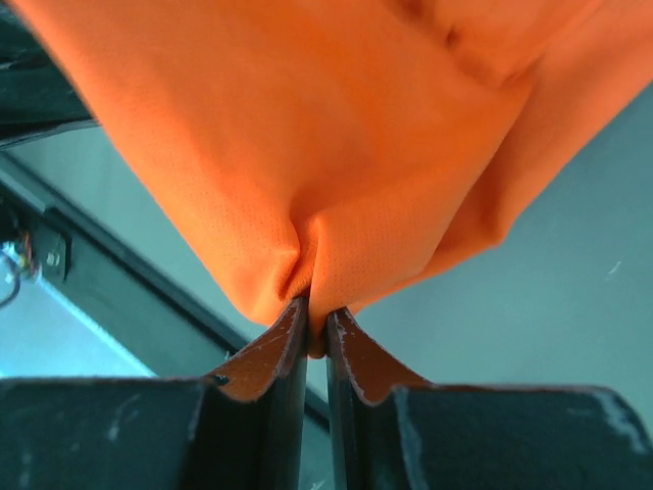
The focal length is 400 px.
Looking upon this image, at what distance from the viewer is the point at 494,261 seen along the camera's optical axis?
25.1 cm

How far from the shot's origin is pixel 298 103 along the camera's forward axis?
143 mm

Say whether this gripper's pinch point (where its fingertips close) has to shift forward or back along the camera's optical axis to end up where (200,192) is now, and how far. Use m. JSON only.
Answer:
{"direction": "back", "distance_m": 0.023}

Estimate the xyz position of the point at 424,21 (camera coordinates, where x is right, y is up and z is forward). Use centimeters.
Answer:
(4.5, 10.3, 18.1)

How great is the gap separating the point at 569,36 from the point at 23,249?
1.936 ft

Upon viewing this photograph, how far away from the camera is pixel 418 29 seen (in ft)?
0.585

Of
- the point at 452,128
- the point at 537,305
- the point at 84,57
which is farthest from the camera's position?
the point at 537,305

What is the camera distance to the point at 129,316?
460mm

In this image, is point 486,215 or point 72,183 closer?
point 486,215

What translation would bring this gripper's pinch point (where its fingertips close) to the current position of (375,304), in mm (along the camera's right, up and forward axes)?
(41, -23, 156)

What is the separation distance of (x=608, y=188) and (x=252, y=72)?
7.51 inches

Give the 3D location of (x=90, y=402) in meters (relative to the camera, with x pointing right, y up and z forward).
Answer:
(-0.019, -0.013, 0.032)

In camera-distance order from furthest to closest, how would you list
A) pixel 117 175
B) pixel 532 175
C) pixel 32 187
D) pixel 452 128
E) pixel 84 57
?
pixel 32 187, pixel 117 175, pixel 532 175, pixel 452 128, pixel 84 57

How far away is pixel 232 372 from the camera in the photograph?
78 mm

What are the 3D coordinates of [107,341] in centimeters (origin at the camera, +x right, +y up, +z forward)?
(-27.7, -11.8, 50.2)

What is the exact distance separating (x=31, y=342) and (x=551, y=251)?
0.715m

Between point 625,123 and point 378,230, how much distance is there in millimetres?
160

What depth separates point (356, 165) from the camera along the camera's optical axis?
0.480ft

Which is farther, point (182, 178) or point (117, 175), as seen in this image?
point (117, 175)

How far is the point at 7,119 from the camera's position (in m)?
0.121

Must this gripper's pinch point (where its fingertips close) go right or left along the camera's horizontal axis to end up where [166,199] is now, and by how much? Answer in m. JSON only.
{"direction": "left", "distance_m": 0.049}

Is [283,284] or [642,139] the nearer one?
[283,284]

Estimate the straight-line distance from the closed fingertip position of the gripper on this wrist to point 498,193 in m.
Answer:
0.117

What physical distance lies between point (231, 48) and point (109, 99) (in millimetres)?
43

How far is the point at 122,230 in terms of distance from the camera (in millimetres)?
409

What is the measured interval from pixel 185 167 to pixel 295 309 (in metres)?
0.056

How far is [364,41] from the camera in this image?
0.540 feet
